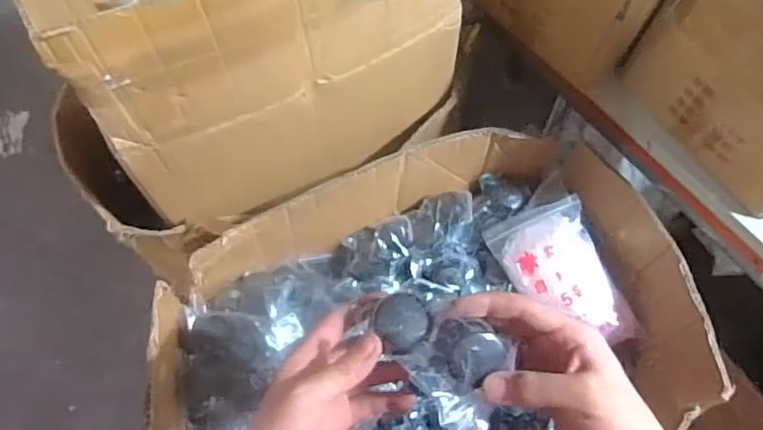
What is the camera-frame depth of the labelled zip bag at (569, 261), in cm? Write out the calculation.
Opposite edges: (545, 204), (612, 345)
True size parallel to the image plane ≈ 20.8 cm
Size in pixels = √((612 − 545)² + (345 − 204)²) = 156 px
Focal length ≈ 560 px
Distance from the camera = focal length × true size / size in pixels = 560 × 20.8 / 156 = 74.7 cm
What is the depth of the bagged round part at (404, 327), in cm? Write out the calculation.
Opposite edges: (370, 323), (432, 323)
True size parallel to the image plane ≈ 4.7 cm
Size in pixels = 432 − 370 = 62 px
Distance from the camera = focal length × true size / size in pixels = 560 × 4.7 / 62 = 42.5 cm
